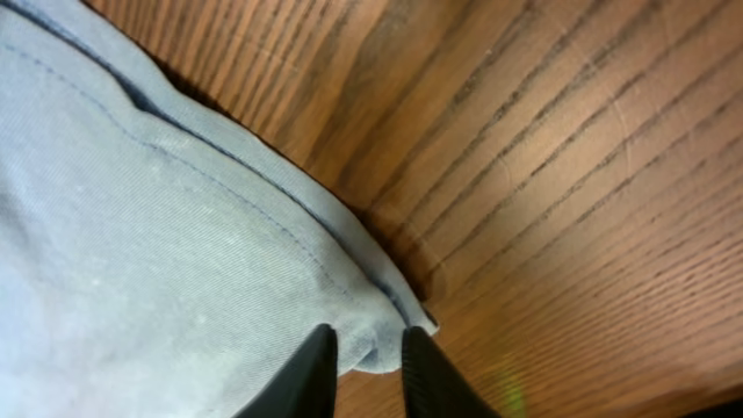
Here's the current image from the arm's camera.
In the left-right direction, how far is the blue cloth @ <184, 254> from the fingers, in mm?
About 65 mm to the left.

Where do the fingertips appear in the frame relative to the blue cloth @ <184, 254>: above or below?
The fingertips appear below the blue cloth @ <184, 254> in the frame.

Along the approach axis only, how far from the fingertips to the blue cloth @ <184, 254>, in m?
0.041 m more.

